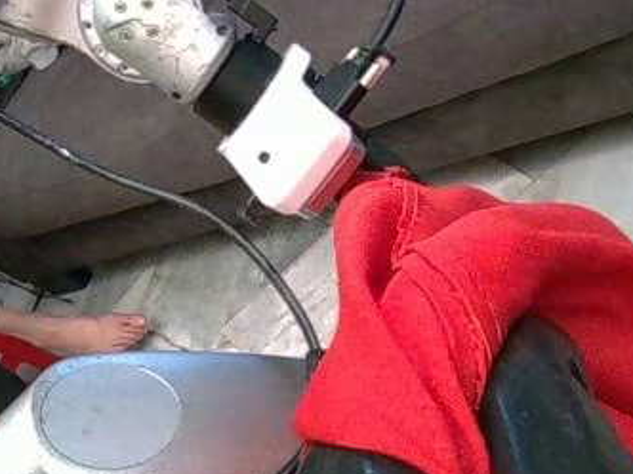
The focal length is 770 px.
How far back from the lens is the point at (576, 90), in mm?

1020

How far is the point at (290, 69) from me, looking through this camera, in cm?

33.9

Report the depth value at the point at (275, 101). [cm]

33.9

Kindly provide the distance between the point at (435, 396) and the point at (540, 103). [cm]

105.3

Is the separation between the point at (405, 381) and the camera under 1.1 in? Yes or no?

no

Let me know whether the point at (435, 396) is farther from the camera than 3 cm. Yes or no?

yes

